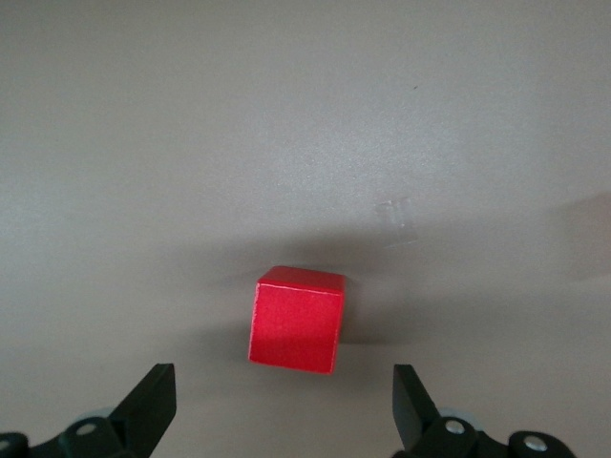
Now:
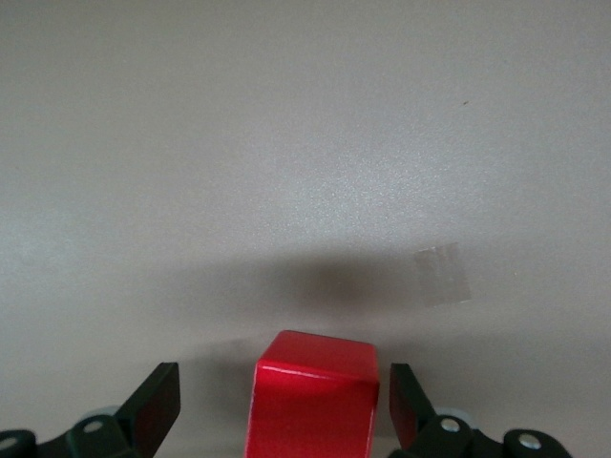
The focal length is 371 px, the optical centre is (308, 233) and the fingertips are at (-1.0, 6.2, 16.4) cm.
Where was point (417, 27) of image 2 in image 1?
[379, 25]
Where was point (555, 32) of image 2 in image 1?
[484, 32]
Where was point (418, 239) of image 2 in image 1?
[378, 194]
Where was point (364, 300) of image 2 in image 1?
[336, 242]
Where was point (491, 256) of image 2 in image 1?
[433, 206]
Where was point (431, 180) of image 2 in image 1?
[389, 149]
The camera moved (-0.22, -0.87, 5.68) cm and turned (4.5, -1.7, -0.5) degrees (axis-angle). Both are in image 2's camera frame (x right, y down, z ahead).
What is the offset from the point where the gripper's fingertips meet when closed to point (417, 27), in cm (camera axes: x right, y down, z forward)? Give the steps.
Same point in image 1: (379, 25)
Lens distortion: small
With the camera's turn undone = (379, 25) rotated by (-4.5, 1.7, 0.5) degrees = (389, 61)
Parallax in y = 61 - 27 = 34 px
Pixels from centre = 61 - 233 = -172 px
Depth = (focal length × move down - pixels from centre × move ahead) / parallax = (371 × (-0.87) - (-172) × 5.68) / 34 = (-322.77 - (-976.96)) / 34 = 654.19 / 34 = 19.2 cm
Right of the camera ≈ 5.7 cm
Down from the camera ≈ -10.8 cm
Offset = (right, down, depth) - fingertips = (5.7, -10.8, 19.2) - (-1.0, 6.2, 16.4) = (6.7, -17.0, 2.8) cm
Is that point where the fingertips would close? no
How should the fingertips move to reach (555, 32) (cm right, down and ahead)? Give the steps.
Same point in image 1: (484, 32)
Lens distortion: small
With the camera's turn undone = (484, 32) rotated by (-4.5, 1.7, 0.5) degrees = (492, 67)
Parallax in x = 492 - 555 = -63 px
Pixels from centre = 492 - 308 = 184 px
Depth = (focal length × move right - pixels from centre × move ahead) / parallax = (371 × (-0.22) - 184 × 5.68) / (-63) = (-81.62 - 1045.12) / (-63) = -1126.74 / (-63) = 17.9 cm
Right of the camera = (x - centre x) × depth / focal length = (555 - 308) × 17.9 / 371 = 11.9 cm
Down from the camera = (y - centre y) × depth / focal length = (32 - 233) × 17.9 / 371 = -9.7 cm
Offset = (right, down, depth) - fingertips = (11.9, -9.7, 17.9) - (-1.0, 6.2, 16.4) = (12.9, -15.9, 1.5) cm
Is that point where the fingertips would close? no
